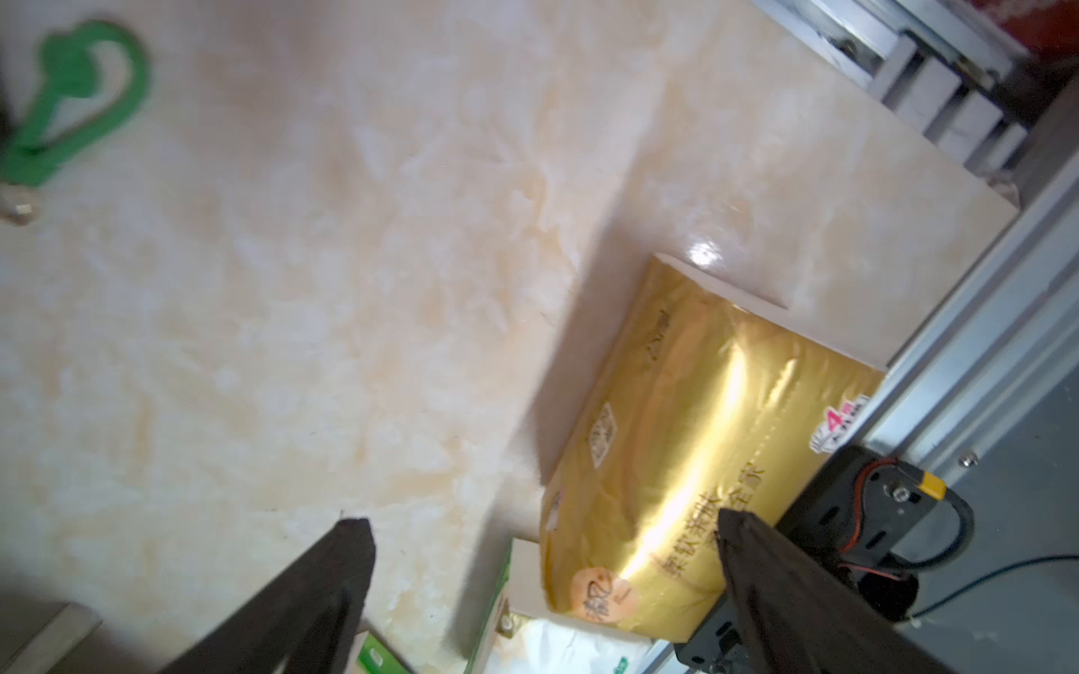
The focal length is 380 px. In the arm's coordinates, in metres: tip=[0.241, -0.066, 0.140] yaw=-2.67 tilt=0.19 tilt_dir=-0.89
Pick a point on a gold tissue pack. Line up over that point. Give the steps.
Gold tissue pack: at (721, 408)
Where the gripper would land: (554, 360)
Gap right in the picture ≈ 0.064 m
Gap up in the picture ≈ 0.010 m, ignoring height (the point only appears below the landing spot because of the viewpoint)
Picture right, in the arm's axes = (cos(yaw), sin(yaw)) = (cos(-2.67), sin(-2.67)) = (-0.891, -0.454)
Picture up, in the arm's axes = (-sin(yaw), cos(yaw)) = (0.454, -0.891)
Move = gap right × picture right + gap up × picture up = 0.064 × (-0.891, -0.454) + 0.010 × (0.454, -0.891) = (-0.052, -0.038) m
Target = tip + move = (0.241, -0.066) + (-0.052, -0.038) = (0.189, -0.104) m
Distance to move = √((-0.052)² + (-0.038)²) = 0.064 m
Lined up before the move (within 0.02 m)? 0.064 ≥ 0.02, so no
